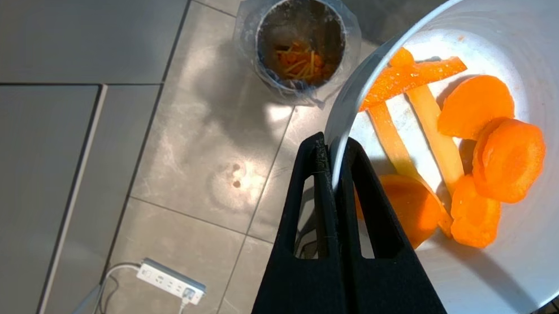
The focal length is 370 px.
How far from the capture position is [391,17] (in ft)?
3.35

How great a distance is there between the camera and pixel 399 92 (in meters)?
0.13

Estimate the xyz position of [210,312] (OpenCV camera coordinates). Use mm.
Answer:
(-222, 506, 1197)

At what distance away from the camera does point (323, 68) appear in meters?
0.96

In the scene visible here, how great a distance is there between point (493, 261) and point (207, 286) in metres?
1.14

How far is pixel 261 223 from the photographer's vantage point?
44.87 inches

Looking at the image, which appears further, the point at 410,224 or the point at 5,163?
the point at 5,163

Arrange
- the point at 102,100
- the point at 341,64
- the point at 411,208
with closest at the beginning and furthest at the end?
the point at 411,208 → the point at 102,100 → the point at 341,64

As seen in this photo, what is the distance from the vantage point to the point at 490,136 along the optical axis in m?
0.13

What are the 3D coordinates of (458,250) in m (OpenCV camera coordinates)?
(0.081, 0.042, 0.160)

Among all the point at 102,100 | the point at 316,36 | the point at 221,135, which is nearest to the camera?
the point at 102,100

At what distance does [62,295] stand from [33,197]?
0.38 metres

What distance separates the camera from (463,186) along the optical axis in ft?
0.48

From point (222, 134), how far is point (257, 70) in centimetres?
34.0

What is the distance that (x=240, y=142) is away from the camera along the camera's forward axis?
3.561ft

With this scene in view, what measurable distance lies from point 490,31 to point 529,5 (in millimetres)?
20

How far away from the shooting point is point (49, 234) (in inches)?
25.12

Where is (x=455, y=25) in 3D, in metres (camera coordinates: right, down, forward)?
(0.066, -0.049, 0.135)

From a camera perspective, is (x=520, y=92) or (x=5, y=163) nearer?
(x=520, y=92)

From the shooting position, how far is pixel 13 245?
0.54 metres

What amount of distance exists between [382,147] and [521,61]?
0.206 feet

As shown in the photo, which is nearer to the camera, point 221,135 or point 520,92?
point 520,92

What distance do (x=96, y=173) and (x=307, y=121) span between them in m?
0.57
